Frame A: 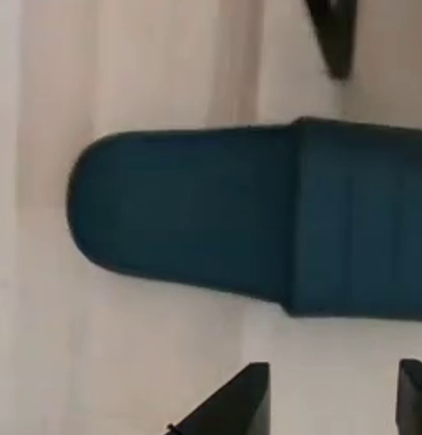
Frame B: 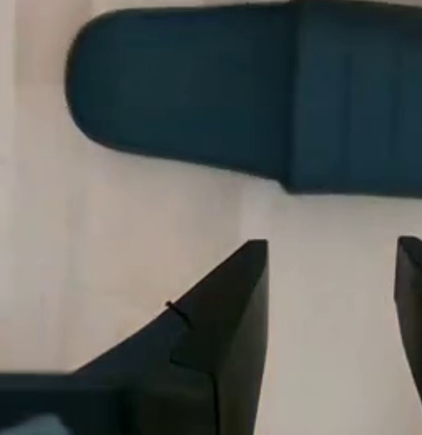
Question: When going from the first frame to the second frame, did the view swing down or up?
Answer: down

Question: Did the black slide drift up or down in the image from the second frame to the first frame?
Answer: down

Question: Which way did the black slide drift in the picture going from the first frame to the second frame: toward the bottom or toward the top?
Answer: toward the top

